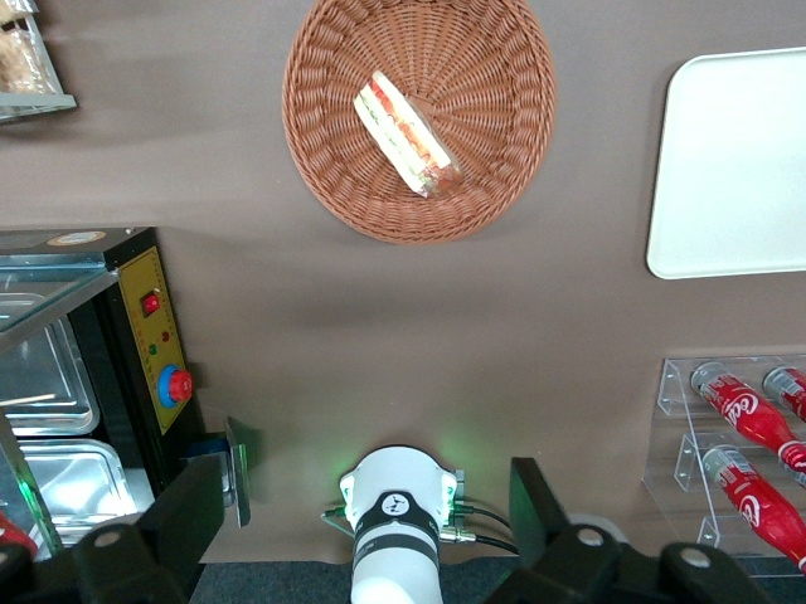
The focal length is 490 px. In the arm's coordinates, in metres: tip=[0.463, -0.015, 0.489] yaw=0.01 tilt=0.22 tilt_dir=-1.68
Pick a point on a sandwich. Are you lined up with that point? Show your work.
Sandwich: pixel (406, 135)
Going straight down, the gripper lands at: (403, 206)
Gap right in the picture ≈ 0.006 m
Gap up in the picture ≈ 0.085 m
Picture right, in the arm's axes = (cos(yaw), sin(yaw)) = (cos(0.01), sin(0.01)) = (1.000, 0.010)
Picture up, in the arm's axes = (-sin(yaw), cos(yaw)) = (-0.010, 1.000)
Move = gap right × picture right + gap up × picture up = 0.006 × (1.000, 0.010) + 0.085 × (-0.010, 1.000) = (0.005, 0.085) m
New position = tip + move = (0.463, -0.015) + (0.005, 0.085) = (0.468, 0.070) m
Length of the move = √(0.005² + 0.085²) = 0.085 m
Lined up (within 0.02 m)? 0.085 ≥ 0.02, so no
